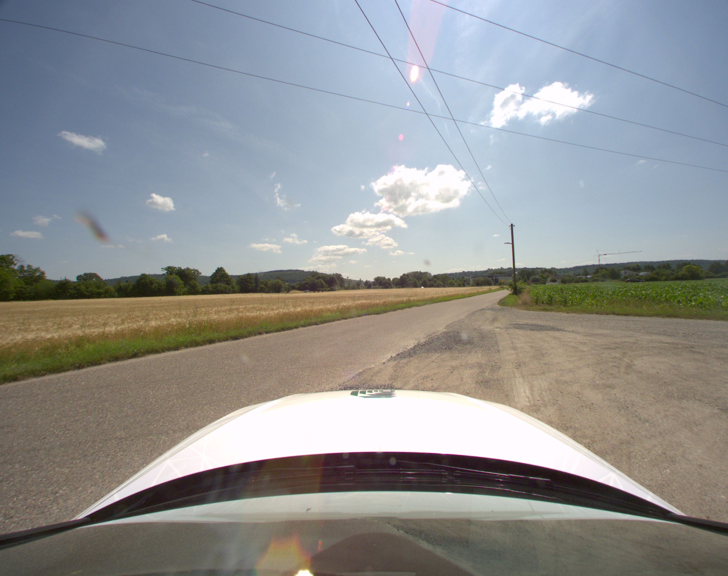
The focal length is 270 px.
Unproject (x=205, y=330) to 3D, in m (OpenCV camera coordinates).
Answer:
(-5.27, 1.41, 8.77)

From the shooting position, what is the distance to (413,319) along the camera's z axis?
39.1ft

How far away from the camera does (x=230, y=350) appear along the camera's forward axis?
655 cm

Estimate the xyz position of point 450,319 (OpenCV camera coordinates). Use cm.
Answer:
(349, 142, 1168)

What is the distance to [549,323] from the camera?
994 cm

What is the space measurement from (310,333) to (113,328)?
5.12 metres

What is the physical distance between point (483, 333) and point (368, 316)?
6.51 meters

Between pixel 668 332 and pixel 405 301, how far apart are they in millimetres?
15141

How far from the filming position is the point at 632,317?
34.4 feet

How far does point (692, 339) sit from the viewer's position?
265 inches

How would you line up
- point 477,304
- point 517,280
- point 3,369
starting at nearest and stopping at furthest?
point 3,369, point 477,304, point 517,280

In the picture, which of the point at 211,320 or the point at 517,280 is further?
the point at 517,280

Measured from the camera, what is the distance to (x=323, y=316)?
1170cm

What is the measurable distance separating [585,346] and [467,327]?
3525 millimetres

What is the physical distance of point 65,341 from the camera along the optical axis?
21.1 feet

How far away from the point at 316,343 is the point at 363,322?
4.01 metres

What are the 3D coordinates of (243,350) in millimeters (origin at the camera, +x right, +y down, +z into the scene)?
(-2980, 1499, 6445)

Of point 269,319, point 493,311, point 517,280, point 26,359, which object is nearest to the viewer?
point 26,359

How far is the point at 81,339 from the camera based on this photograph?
261 inches

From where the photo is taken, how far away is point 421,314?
13570mm

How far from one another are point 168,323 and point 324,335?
465cm

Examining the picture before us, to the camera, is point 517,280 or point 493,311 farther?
point 517,280
